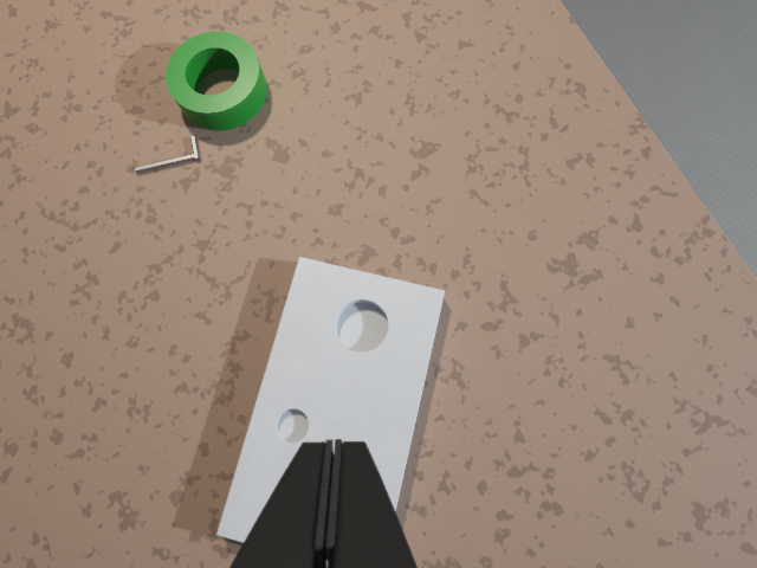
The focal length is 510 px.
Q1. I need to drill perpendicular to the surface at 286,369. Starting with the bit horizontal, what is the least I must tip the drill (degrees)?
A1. 90 deg

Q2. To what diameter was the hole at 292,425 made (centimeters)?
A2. 1.6 cm

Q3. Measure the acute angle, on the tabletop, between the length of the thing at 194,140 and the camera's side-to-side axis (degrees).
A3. 14 deg

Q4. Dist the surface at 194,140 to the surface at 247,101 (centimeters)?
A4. 4.0 cm

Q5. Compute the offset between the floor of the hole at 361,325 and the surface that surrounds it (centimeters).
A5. 0.7 cm

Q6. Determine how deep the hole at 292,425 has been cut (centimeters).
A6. 0.4 cm

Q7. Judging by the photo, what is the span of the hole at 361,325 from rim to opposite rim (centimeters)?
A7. 2.8 cm

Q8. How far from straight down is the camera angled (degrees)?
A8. 14 deg

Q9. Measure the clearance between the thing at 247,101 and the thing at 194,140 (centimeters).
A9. 0.7 cm

